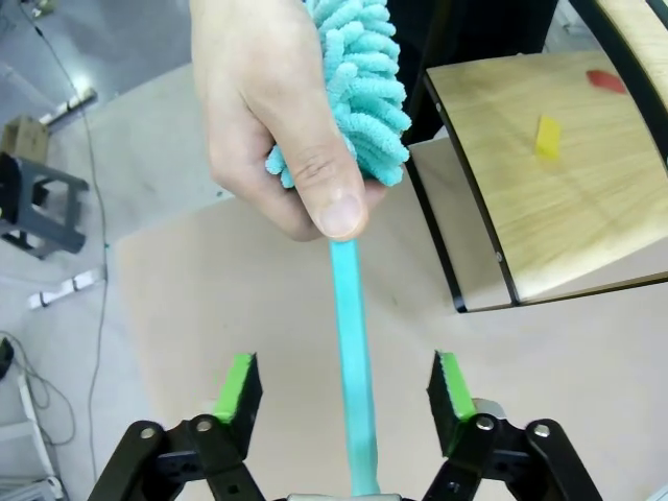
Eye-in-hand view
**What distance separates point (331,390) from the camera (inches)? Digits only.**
16

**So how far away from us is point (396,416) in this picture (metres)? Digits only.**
0.39

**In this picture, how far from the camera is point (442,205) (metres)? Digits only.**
0.43

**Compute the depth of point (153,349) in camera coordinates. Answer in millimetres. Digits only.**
412

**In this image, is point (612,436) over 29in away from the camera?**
nope

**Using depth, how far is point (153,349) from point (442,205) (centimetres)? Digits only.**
38

